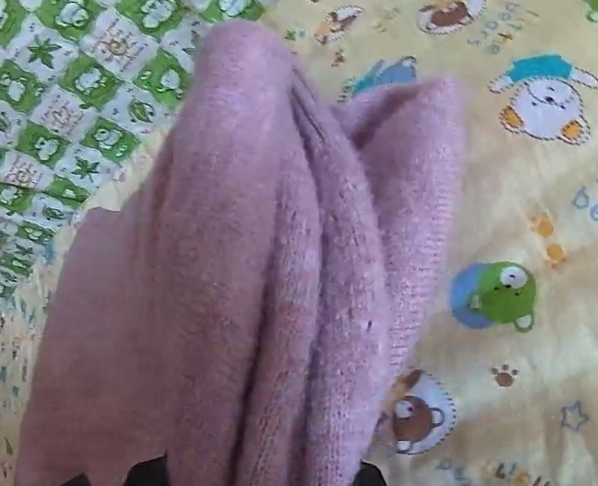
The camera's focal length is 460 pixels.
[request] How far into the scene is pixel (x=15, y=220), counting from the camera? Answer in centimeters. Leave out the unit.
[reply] 38.8
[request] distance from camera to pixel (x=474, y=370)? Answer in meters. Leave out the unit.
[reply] 0.123
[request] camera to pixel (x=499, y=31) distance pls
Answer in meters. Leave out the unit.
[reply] 0.141
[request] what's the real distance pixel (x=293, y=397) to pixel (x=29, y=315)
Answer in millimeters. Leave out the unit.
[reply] 444
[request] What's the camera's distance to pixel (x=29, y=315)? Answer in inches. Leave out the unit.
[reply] 16.5
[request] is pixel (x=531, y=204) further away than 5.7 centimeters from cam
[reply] Yep.
